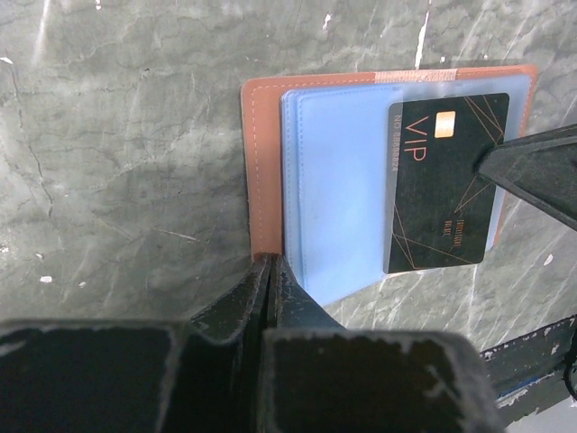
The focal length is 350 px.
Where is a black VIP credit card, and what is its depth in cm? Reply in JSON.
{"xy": [446, 185], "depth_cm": 16.8}
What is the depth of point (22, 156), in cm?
10.4
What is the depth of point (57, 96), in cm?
10.2
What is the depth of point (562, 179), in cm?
15.0
